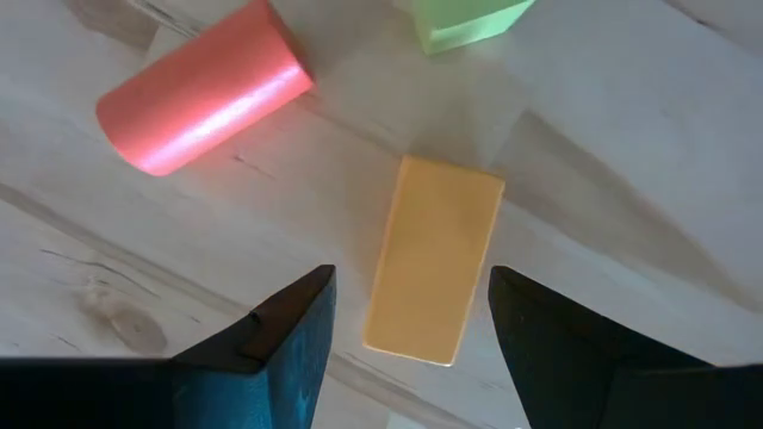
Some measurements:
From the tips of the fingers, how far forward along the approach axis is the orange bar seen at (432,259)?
0.008 m
